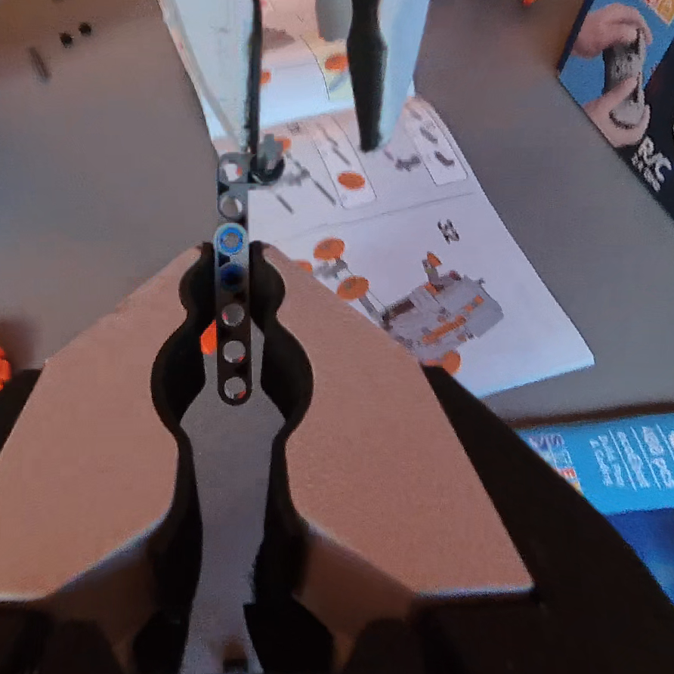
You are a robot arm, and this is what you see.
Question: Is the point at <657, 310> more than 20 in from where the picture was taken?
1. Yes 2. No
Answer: 2.

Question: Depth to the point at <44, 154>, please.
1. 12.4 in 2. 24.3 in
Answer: 1.

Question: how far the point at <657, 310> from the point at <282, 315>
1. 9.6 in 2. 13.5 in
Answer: 1.

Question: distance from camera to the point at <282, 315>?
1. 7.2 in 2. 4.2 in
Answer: 2.

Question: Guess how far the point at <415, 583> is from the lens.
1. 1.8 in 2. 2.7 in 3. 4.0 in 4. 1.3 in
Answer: 2.

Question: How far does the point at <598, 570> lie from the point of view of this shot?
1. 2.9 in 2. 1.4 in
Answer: 1.

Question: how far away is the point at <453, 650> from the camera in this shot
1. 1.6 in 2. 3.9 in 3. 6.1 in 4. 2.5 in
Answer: 4.

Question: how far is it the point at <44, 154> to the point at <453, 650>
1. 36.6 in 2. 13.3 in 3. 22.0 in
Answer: 2.

